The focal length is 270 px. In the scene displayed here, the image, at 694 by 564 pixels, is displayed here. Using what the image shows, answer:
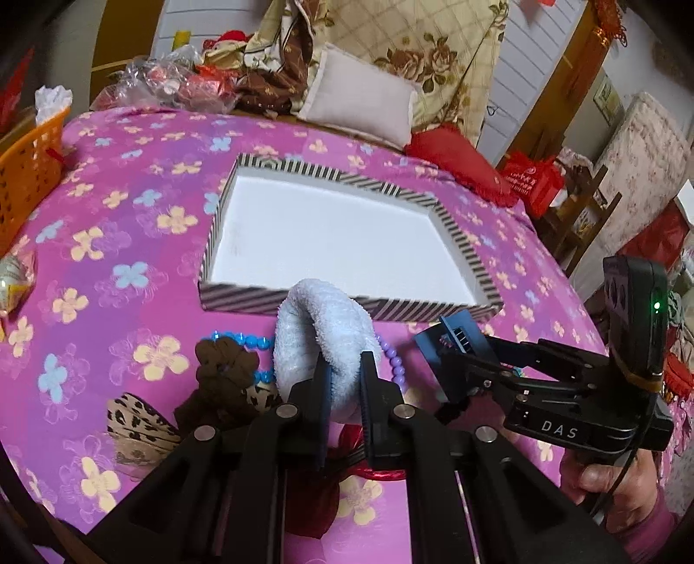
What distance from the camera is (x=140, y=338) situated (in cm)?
15.9

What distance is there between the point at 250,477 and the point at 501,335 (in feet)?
1.161

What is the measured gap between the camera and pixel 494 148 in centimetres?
112.7

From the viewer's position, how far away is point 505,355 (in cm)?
19.0

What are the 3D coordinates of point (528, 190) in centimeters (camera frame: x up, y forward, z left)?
(49.2, 101.7, -88.3)

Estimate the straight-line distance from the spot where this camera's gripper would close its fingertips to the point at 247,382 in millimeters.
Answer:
72

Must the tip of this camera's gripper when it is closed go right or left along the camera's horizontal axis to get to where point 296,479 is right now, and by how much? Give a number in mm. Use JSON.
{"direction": "left", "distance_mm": 30}

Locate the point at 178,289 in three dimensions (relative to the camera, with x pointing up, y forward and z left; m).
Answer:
(0.002, 0.199, 0.147)

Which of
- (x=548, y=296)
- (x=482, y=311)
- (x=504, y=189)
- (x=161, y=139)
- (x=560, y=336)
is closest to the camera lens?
(x=482, y=311)

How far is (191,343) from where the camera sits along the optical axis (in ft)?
0.580

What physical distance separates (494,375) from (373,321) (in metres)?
0.130

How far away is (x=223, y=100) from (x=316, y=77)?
343mm

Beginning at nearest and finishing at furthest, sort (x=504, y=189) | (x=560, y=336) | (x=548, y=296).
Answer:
(x=560, y=336) → (x=548, y=296) → (x=504, y=189)

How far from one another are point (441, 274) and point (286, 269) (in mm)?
209

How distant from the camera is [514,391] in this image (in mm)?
125

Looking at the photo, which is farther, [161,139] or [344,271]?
[161,139]

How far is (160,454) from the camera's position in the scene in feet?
0.343

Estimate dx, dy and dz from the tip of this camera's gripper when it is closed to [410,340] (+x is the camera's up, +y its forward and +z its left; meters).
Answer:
(-0.014, 0.125, -0.063)

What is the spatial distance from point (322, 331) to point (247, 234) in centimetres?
19.3

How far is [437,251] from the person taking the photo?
14.93 inches

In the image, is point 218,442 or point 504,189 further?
point 504,189

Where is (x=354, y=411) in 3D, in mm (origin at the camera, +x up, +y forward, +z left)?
(-54, 110, -3)

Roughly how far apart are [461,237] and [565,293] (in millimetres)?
465

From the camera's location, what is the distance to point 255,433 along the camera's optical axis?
64 mm

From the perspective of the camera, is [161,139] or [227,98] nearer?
[161,139]

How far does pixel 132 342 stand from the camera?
0.154 metres

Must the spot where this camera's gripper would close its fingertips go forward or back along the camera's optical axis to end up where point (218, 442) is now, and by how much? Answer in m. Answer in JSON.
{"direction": "back", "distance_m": 0.069}
